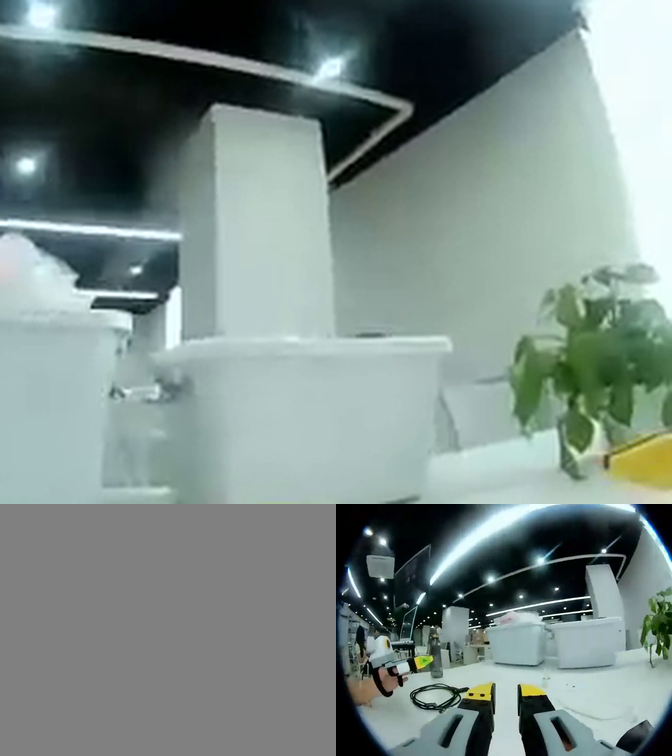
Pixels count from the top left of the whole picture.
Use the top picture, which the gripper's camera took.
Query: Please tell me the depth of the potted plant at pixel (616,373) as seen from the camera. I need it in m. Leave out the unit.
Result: 0.75
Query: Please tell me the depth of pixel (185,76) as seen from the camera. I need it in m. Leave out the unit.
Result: 3.18
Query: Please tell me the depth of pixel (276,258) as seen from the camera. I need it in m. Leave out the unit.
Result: 3.16
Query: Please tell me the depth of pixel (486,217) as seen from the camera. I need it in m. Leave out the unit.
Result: 3.37
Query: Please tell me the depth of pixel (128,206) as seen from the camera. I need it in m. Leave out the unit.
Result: 4.56
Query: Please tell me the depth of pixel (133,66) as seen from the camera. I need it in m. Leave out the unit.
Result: 2.98
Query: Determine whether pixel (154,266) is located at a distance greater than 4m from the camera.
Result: Yes
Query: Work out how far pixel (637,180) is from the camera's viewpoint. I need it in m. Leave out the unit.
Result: 2.46
